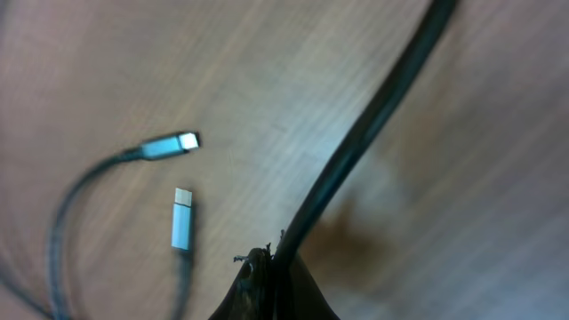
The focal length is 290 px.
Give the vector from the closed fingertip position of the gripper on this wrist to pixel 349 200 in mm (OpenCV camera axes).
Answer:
(28, -18, 23)

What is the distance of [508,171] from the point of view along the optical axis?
100mm

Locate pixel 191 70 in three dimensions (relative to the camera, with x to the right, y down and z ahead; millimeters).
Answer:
(-44, -43, 141)

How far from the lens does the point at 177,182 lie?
14.6cm

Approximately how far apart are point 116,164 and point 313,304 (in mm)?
143

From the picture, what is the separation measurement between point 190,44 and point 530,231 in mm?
159

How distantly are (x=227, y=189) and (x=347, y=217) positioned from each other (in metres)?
0.057

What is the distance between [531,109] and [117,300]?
21.4 cm

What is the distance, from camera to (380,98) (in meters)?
0.112

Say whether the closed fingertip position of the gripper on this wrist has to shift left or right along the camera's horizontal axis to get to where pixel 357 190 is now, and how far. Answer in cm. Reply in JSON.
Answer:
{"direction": "right", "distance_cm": 3.1}

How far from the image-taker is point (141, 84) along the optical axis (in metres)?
0.152

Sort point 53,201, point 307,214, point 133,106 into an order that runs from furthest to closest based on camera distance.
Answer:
point 53,201
point 133,106
point 307,214

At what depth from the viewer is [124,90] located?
0.156 meters

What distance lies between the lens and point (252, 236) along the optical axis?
133 millimetres

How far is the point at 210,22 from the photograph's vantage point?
137mm

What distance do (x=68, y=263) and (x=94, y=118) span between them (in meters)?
0.092

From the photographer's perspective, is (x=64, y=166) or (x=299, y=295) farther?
(x=64, y=166)

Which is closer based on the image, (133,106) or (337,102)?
(337,102)

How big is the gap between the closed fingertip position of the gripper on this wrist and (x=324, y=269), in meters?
0.035

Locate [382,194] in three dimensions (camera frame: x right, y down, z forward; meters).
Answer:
(0.040, 0.014, 0.114)

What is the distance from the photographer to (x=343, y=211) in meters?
0.119

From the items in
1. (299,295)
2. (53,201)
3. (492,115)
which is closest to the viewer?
(299,295)

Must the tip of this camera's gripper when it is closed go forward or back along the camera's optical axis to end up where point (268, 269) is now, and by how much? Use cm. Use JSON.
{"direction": "back", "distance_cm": 1.8}

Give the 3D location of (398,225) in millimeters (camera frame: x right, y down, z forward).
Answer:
(46, 26, 112)

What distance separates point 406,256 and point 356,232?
21mm

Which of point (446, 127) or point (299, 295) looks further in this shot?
point (446, 127)

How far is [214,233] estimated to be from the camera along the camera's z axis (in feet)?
0.459
